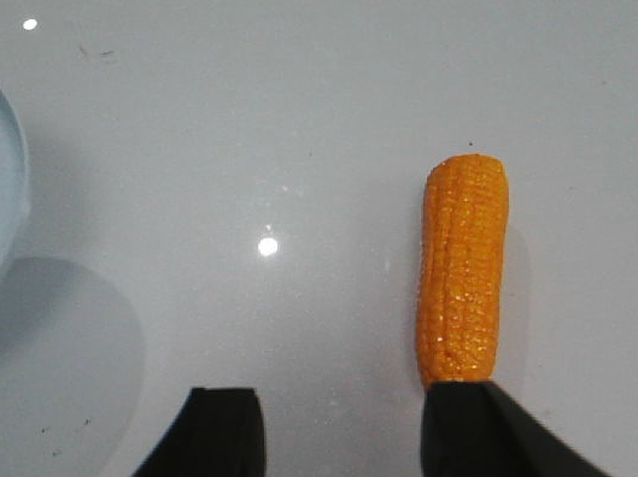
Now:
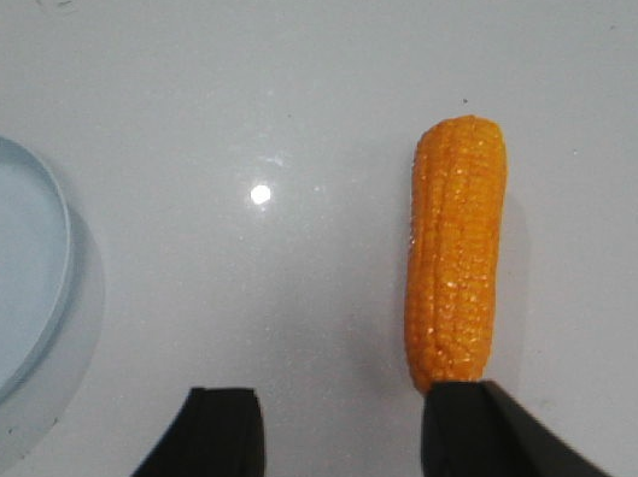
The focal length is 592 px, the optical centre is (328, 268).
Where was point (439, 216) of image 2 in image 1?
[448, 238]
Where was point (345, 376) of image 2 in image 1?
[358, 387]
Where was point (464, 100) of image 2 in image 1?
[470, 143]
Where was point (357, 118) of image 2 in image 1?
[371, 157]
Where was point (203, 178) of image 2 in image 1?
[229, 207]
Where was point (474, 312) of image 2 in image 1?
[480, 323]
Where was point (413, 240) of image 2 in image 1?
[423, 260]
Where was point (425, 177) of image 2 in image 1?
[434, 205]
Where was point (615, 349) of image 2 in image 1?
[610, 366]
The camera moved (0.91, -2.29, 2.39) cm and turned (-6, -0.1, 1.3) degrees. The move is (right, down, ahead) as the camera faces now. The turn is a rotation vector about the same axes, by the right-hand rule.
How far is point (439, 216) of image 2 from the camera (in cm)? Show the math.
Same point in image 1: (448, 238)
Lens distortion: small
Corrected for the turn = (448, 238) rotated by (6, 0.1, -1.3) degrees = (449, 172)
Shift in y = 172 - 216 = -44 px
Pixels from centre = 172 - 268 = -96 px
Depth = (focal length × move down - pixels from centre × move ahead) / shift = (592 × (-2.29) - (-96) × 2.39) / (-44) = (-1355.68 - (-229.44)) / (-44) = -1126.24 / (-44) = 25.6 cm
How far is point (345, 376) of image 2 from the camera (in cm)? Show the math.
Same point in image 1: (358, 387)
Lens distortion: small
Corrected for the turn = (358, 387) rotated by (6, 0.1, -1.3) degrees = (361, 323)
Shift in y = 323 - 376 = -53 px
Pixels from centre = 323 - 268 = 55 px
Depth = (focal length × move down - pixels from centre × move ahead) / shift = (592 × (-2.29) - 55 × 2.39) / (-53) = (-1355.68 - 131.45) / (-53) = -1487.13 / (-53) = 28.1 cm
